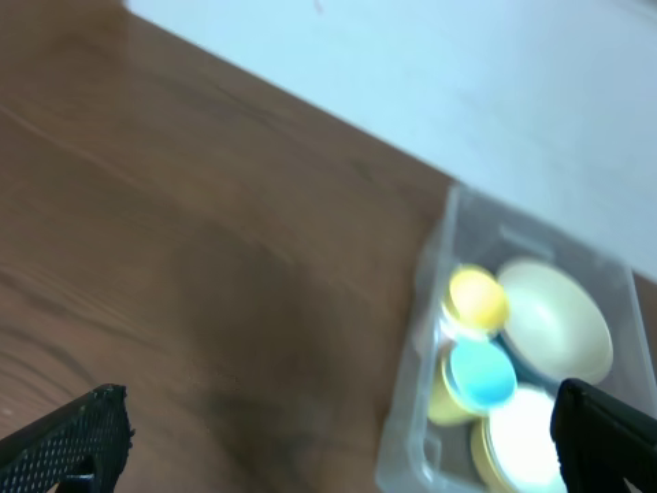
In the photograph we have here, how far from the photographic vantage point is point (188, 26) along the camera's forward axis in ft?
2.637

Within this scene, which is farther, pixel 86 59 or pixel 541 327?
pixel 86 59

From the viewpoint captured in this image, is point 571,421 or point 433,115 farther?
point 433,115

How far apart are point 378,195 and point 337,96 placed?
20.7cm

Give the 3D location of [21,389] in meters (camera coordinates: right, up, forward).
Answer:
(-0.290, -0.135, 0.417)

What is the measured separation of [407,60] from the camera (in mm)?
712

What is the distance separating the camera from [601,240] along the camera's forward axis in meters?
0.820

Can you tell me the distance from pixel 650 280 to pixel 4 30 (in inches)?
47.28

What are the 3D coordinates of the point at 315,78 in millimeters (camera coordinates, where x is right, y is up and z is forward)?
(-23, 298, 790)

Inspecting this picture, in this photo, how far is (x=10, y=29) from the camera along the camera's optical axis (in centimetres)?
70.7

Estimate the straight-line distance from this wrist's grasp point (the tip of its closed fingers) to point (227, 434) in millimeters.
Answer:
400

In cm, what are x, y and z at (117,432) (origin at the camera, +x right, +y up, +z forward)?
(-4.4, -3.8, 9.1)

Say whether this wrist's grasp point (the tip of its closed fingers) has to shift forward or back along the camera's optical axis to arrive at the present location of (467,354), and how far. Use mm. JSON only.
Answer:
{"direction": "forward", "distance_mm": 360}

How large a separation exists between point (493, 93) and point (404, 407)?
1.678 ft

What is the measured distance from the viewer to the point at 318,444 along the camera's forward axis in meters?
0.470

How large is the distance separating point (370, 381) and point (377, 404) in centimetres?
2.8

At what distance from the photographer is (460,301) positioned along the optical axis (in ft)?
1.591

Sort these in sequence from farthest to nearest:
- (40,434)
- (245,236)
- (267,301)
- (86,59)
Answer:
(86,59) > (245,236) > (267,301) > (40,434)

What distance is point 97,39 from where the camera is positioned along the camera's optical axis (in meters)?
0.757

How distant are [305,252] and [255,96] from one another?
341mm

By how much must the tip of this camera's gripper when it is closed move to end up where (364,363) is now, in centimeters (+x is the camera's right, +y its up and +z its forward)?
(4.5, -10.9, 44.9)

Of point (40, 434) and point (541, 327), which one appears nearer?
point (40, 434)

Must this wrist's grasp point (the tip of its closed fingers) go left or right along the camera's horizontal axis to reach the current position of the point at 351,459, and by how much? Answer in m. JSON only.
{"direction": "right", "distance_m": 0.024}

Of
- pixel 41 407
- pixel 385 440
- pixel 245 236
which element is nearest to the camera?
pixel 41 407

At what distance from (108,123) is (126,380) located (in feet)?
1.281

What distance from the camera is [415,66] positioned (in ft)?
2.342

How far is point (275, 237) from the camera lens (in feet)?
2.028
